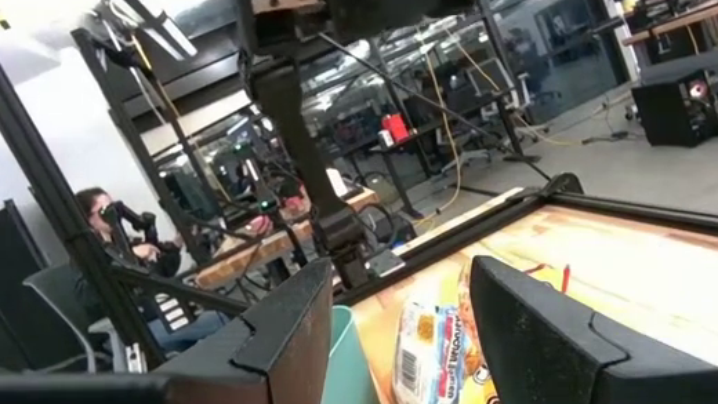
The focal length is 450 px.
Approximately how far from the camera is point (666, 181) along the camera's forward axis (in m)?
2.735

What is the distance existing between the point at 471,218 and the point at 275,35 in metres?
0.658

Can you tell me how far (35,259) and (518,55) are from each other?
15.137 ft

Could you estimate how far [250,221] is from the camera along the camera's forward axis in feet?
7.486

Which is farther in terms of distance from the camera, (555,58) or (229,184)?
(555,58)

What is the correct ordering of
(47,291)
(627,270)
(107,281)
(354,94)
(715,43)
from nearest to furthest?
(627,270) → (107,281) → (47,291) → (715,43) → (354,94)

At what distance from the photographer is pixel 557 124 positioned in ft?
15.701

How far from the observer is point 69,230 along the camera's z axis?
0.699 metres

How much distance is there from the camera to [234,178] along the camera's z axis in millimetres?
3158

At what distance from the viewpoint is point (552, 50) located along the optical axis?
467.5 centimetres

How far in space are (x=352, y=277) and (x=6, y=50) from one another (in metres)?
3.668

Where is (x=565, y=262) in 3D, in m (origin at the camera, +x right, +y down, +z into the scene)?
(0.272, 0.080, 0.585)

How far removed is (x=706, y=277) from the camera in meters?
0.431

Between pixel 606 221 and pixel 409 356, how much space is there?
434 mm

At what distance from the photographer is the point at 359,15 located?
29.0 centimetres

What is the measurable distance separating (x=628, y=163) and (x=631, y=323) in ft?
11.075

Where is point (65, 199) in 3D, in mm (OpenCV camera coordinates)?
(-451, -4, 697)

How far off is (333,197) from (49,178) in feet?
1.417

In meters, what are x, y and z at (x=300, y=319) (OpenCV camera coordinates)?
(-0.010, 0.019, 0.073)

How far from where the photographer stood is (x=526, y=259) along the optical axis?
64.4 cm

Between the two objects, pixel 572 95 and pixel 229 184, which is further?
pixel 572 95

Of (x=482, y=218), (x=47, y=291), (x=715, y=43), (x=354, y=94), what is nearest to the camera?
(x=482, y=218)

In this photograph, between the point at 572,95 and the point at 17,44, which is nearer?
the point at 17,44
